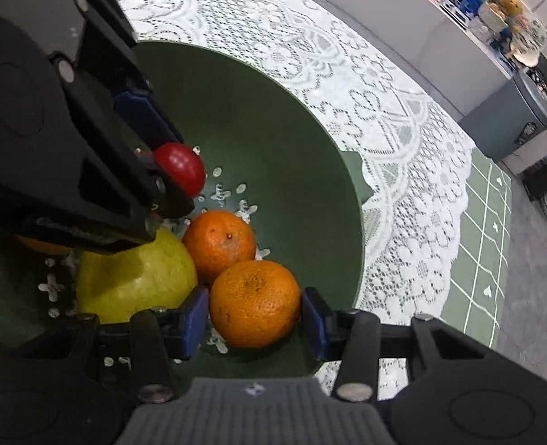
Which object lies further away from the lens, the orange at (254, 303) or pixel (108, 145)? The orange at (254, 303) is the farther one.
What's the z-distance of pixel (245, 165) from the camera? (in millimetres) Roughly 229mm.
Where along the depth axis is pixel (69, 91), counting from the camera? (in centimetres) Looks like 7.7cm.
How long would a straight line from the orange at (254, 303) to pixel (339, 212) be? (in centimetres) About 7.5cm apart.
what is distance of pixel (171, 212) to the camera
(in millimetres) Depth: 160mm.
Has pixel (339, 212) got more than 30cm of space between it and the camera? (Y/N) N.
